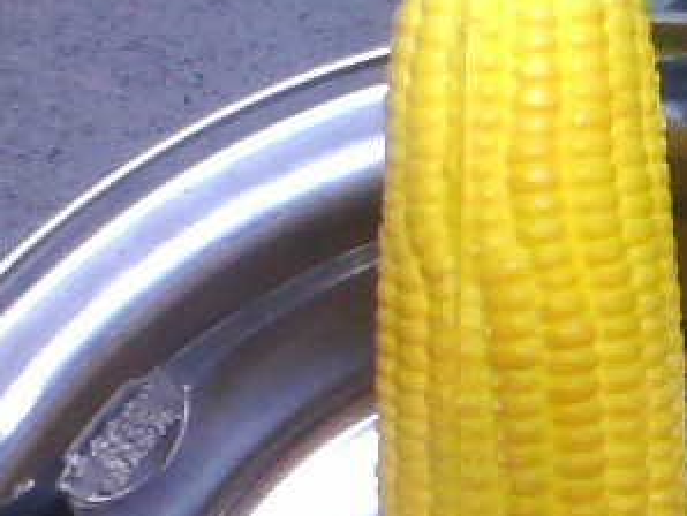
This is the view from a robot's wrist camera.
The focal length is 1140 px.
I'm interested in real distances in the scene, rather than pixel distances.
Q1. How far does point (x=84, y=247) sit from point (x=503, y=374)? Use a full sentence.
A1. Measured in 3D, the distance from point (x=503, y=374) to point (x=84, y=247) is 75 millimeters.

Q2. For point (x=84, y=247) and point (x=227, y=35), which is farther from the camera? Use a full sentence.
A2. Between point (x=84, y=247) and point (x=227, y=35), the greater distance from the camera belongs to point (x=227, y=35).

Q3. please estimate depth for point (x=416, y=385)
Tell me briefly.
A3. In camera coordinates, point (x=416, y=385) has a depth of 162 millimeters.

